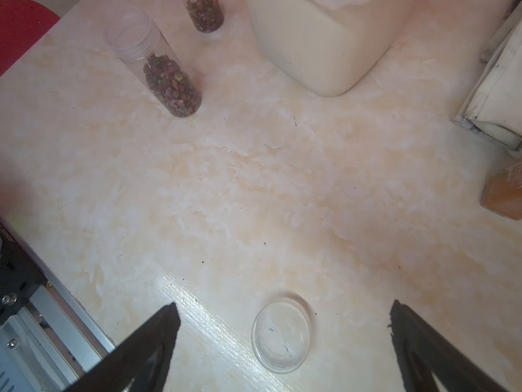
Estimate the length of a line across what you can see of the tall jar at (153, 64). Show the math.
Actual size: about 5.2 cm
Edge pixels: (138, 77), (172, 49)
Size in pixels = sqrt((172 - 138)^2 + (77 - 49)^2) = 44 px
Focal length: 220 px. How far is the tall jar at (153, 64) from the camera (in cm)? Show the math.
Distance = focal length * actual size / size in pixels = 220 * 5.2 / 44 = 26.0 cm
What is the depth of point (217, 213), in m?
0.299
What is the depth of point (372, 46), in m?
0.264
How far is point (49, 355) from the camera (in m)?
0.273
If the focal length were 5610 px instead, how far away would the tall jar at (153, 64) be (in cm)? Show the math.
Distance = focal length * actual size / size in pixels = 5610 * 5.2 / 44 = 663.0 cm
